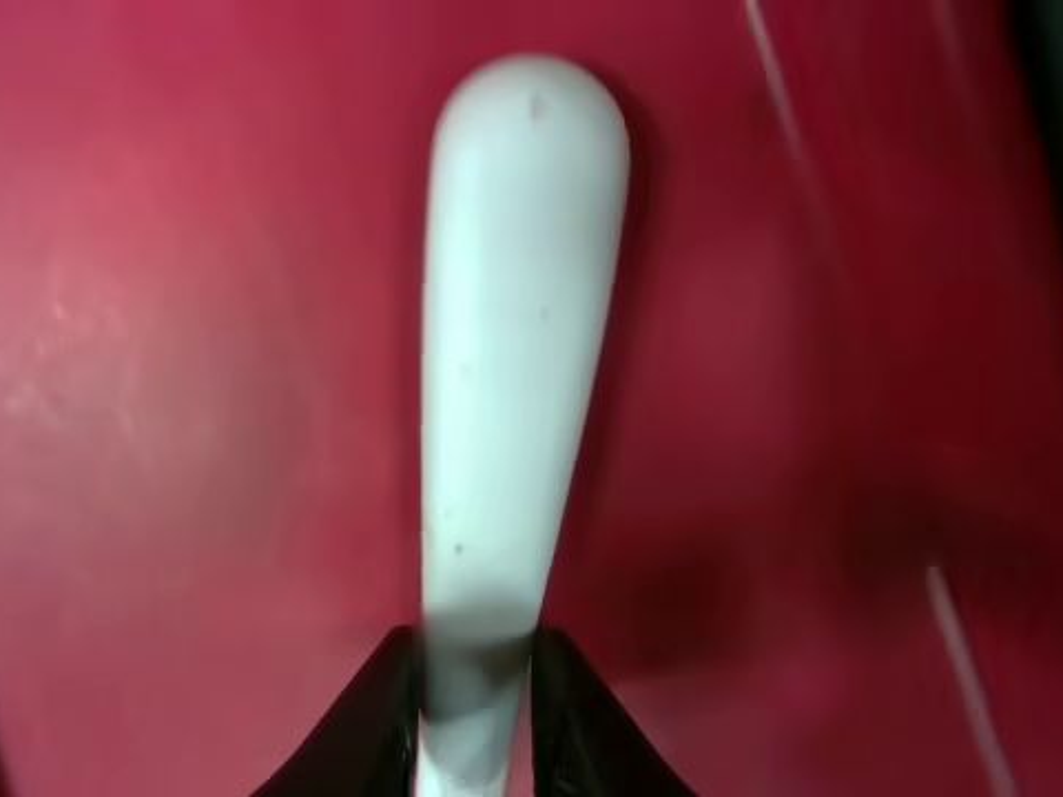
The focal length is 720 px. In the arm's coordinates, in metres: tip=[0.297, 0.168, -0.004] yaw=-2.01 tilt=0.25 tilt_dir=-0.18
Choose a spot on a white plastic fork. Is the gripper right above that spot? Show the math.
White plastic fork: at (517, 333)
Where the gripper would land: (474, 659)
Gap right in the image ≈ 0.006 m
Gap up in the image ≈ 0.045 m
Image right, in the arm's axes = (cos(yaw), sin(yaw)) = (cos(-2.01), sin(-2.01)) = (-0.425, -0.905)
Image up, in the arm's axes = (-sin(yaw), cos(yaw)) = (0.905, -0.425)
Move = gap right × image right + gap up × image up = 0.006 × (-0.425, -0.905) + 0.045 × (0.905, -0.425) = (0.038, -0.025) m
Target = tip + move = (0.297, 0.168) + (0.038, -0.025) = (0.335, 0.143) m
Length of the move = √(0.038² + (-0.025)²) = 0.045 m
Lined up (within 0.02 m)? 0.045 ≥ 0.02, so no
